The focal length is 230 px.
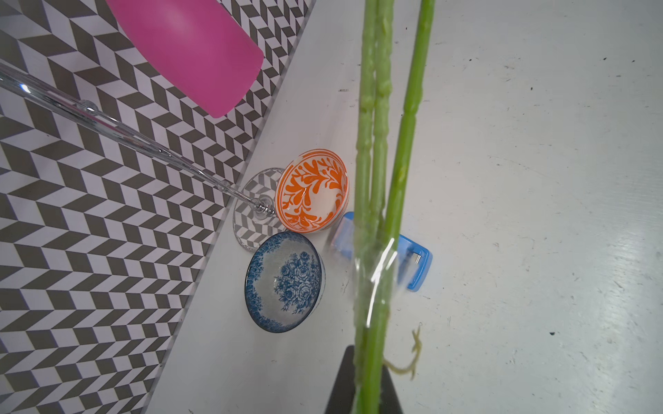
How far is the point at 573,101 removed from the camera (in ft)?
0.89

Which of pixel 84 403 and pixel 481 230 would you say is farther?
pixel 84 403

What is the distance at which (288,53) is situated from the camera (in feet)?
1.69

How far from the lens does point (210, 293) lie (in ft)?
1.35

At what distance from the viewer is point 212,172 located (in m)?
0.44

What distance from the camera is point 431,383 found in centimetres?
25.4

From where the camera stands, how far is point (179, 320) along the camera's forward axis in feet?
1.47

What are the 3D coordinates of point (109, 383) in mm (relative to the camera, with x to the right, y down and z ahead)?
(-399, 245, 379)

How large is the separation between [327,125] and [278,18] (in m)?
0.27

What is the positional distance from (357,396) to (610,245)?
300mm

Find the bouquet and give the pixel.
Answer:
(376, 160)

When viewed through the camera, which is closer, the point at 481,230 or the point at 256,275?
the point at 481,230

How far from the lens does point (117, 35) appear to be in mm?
307

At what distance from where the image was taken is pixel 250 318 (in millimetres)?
366

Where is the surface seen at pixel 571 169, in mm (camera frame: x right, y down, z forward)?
(241, -56, 256)

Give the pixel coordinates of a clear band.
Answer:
[373,276]

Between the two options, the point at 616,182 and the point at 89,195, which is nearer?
the point at 616,182

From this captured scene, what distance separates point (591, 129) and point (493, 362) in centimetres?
26.4

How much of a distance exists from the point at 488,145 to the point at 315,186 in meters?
0.24
